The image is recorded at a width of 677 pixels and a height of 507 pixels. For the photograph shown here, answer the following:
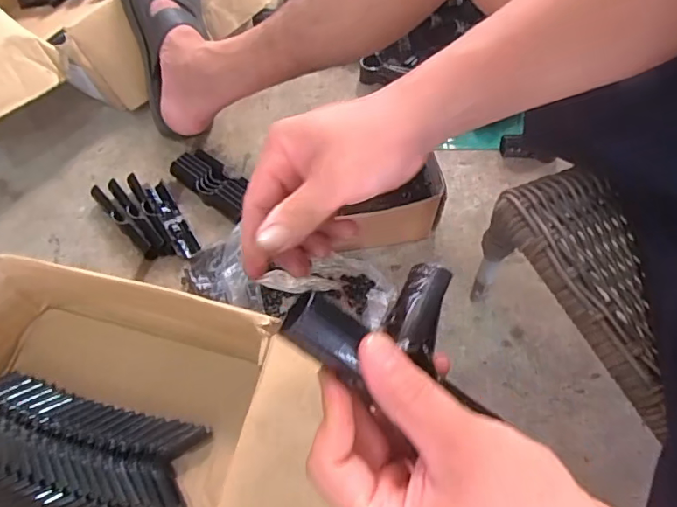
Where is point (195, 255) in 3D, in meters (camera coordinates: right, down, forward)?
(-0.184, 0.003, 0.664)

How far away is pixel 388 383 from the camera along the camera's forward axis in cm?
23.8

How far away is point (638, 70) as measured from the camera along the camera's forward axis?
1.127ft

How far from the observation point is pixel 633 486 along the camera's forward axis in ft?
1.876

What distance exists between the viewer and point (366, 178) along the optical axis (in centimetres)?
31.1

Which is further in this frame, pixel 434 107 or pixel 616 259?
pixel 616 259

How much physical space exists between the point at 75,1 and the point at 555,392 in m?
0.950

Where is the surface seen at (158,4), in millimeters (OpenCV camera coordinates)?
(-249, -344, 713)

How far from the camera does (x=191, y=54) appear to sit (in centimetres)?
68.4

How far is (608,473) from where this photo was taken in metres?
0.570

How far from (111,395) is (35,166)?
39.5 centimetres

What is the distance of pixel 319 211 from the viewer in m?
0.309

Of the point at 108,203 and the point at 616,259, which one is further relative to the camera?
the point at 108,203

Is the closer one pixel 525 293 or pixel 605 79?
pixel 605 79

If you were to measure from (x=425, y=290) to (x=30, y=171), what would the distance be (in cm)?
71.6

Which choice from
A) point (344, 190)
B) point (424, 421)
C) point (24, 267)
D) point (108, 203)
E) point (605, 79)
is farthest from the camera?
point (108, 203)

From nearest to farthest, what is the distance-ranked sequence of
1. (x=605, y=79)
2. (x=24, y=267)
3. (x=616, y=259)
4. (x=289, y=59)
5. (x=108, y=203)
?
(x=605, y=79) < (x=616, y=259) < (x=24, y=267) < (x=289, y=59) < (x=108, y=203)

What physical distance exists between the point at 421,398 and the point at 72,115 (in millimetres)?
792

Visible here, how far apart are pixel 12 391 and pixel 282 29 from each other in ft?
1.702

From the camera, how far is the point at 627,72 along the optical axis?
1.123 feet

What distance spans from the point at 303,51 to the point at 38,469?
541 mm

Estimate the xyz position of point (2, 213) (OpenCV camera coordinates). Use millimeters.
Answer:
(-483, -57, 740)

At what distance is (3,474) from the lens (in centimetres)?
54.0
